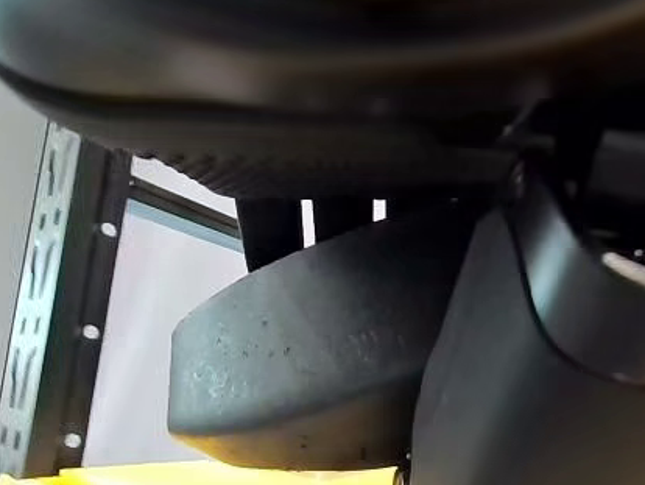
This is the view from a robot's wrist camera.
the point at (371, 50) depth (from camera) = 1.9 inches.
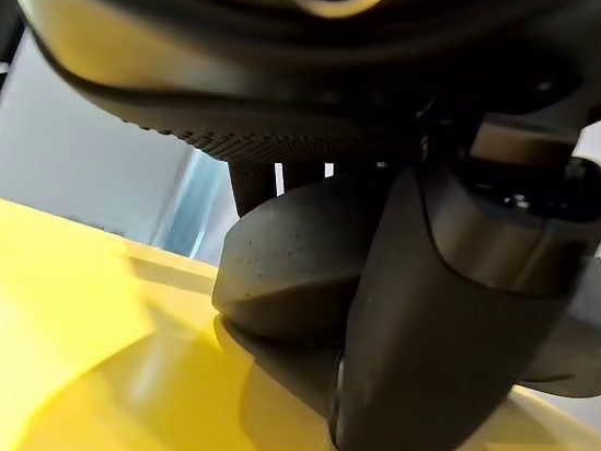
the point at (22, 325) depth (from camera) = 4.1 inches.
